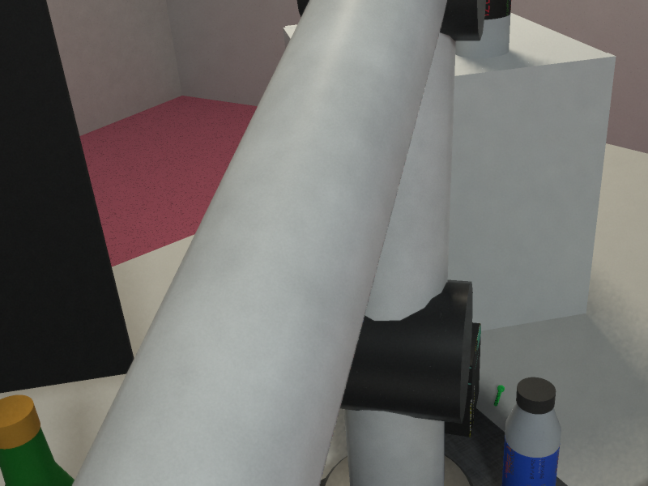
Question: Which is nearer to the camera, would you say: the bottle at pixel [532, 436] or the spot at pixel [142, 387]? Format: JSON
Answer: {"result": "spot at pixel [142, 387]"}

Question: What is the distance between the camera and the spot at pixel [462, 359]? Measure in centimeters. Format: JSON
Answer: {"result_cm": 48.4}

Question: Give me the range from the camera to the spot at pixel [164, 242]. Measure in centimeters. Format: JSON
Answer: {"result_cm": 279.0}

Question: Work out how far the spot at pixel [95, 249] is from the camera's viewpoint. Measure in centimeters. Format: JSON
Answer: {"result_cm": 57.6}

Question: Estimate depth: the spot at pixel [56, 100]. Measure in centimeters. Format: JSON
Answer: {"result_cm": 51.8}

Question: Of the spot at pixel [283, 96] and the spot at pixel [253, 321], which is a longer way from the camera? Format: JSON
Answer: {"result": "spot at pixel [283, 96]"}

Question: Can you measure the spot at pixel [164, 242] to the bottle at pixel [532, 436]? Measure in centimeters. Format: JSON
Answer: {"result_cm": 235.7}

